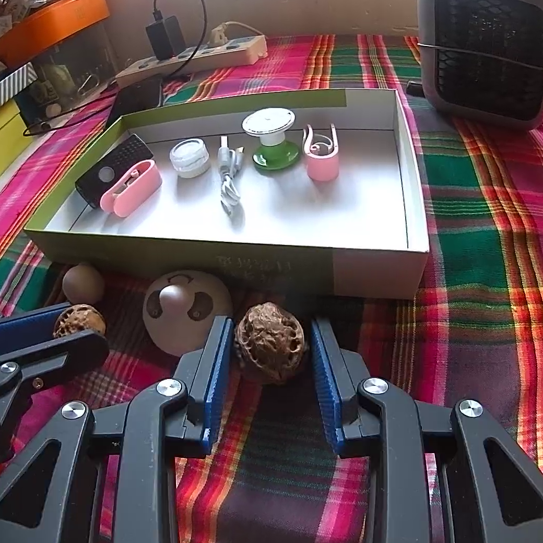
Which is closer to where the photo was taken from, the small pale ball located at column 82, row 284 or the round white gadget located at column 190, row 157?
The small pale ball.
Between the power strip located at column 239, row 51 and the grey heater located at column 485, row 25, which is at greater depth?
The power strip.
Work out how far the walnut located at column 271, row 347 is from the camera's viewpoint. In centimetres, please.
10.5 centimetres.
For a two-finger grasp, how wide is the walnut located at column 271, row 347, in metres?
0.025 metres.
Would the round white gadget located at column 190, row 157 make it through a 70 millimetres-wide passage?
Yes.
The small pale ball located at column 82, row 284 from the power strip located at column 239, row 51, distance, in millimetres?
363 millimetres.
